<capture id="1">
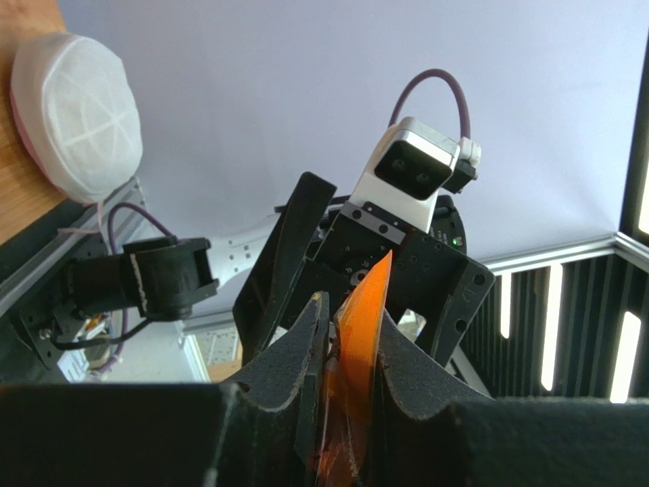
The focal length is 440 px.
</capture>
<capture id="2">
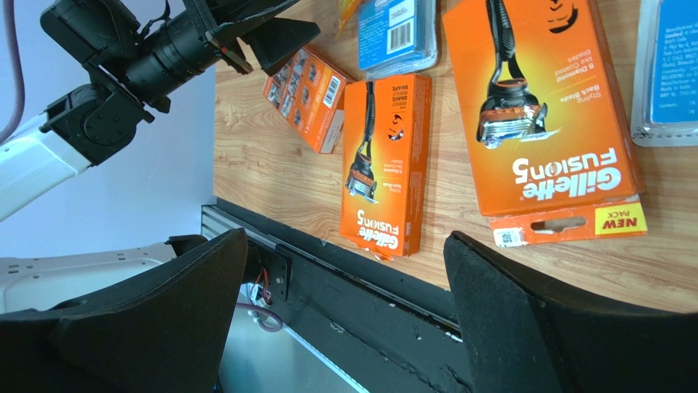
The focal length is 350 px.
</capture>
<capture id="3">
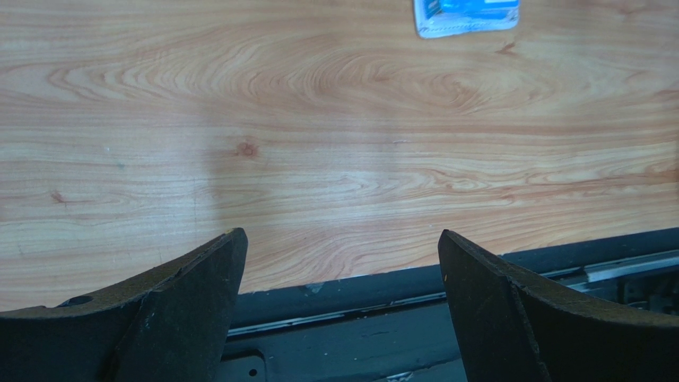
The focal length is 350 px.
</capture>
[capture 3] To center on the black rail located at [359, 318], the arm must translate right.
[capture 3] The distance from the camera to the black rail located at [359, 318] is 31.2 cm.
